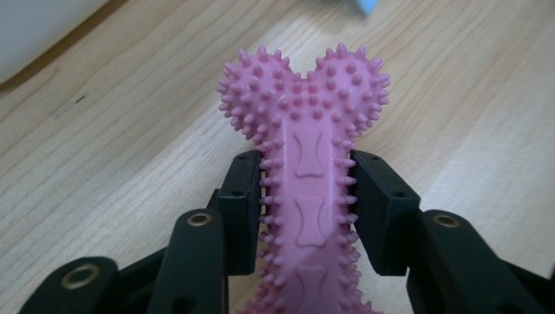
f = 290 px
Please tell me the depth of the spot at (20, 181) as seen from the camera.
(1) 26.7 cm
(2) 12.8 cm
(2) 12.8 cm
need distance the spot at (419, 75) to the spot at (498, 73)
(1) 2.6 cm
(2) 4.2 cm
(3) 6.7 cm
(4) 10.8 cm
(2) 4.2 cm
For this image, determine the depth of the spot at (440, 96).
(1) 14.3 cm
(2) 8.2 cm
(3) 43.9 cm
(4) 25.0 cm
(1) 14.3 cm
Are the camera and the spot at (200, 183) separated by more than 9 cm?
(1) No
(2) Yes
(2) Yes
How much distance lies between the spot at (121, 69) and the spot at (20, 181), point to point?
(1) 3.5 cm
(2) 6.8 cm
(2) 6.8 cm
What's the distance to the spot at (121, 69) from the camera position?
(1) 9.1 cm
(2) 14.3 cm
(2) 14.3 cm
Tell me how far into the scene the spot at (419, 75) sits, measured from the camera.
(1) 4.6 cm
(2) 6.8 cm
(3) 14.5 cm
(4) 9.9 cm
(3) 14.5 cm
